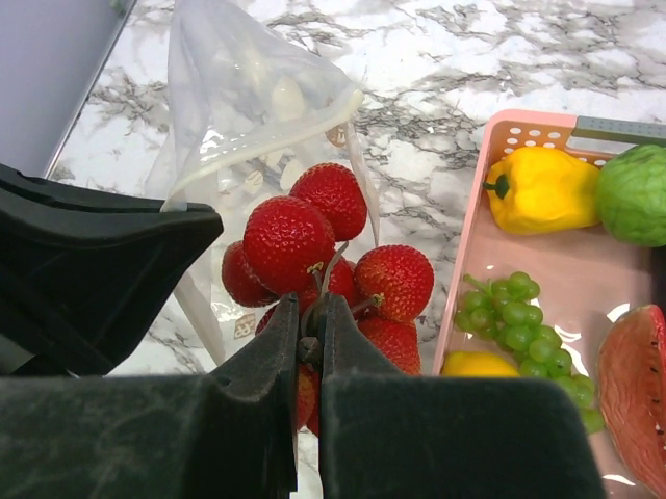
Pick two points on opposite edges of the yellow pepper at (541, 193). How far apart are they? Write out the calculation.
True size ≈ 6.9 cm
Edge pixels: (540, 146), (542, 232)
Size in pixels = √((542 − 540)² + (232 − 146)²) = 86 px
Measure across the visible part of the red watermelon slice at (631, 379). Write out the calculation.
True size ≈ 11.8 cm
Edge pixels: (631, 311), (631, 470)
Size in pixels = 470 − 311 = 159 px
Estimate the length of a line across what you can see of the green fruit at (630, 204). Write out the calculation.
True size ≈ 6.9 cm
Edge pixels: (630, 148), (630, 242)
Size in pixels = 242 − 148 = 94 px
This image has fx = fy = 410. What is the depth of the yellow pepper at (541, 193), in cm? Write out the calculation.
Depth = focal length × true size / size in pixels = 410 × 6.9 / 86 = 32.9 cm
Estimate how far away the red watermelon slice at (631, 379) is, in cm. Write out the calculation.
Depth = focal length × true size / size in pixels = 410 × 11.8 / 159 = 30.4 cm
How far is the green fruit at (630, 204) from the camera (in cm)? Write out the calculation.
Depth = focal length × true size / size in pixels = 410 × 6.9 / 94 = 30.1 cm
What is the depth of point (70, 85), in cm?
58.2
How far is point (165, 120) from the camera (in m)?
0.513
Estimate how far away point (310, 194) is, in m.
0.178
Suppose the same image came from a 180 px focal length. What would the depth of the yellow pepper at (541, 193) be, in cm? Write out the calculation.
Depth = focal length × true size / size in pixels = 180 × 6.9 / 86 = 14.4 cm
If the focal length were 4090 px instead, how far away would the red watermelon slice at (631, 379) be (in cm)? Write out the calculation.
Depth = focal length × true size / size in pixels = 4090 × 11.8 / 159 = 303.5 cm
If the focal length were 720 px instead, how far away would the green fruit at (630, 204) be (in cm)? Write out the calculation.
Depth = focal length × true size / size in pixels = 720 × 6.9 / 94 = 52.9 cm
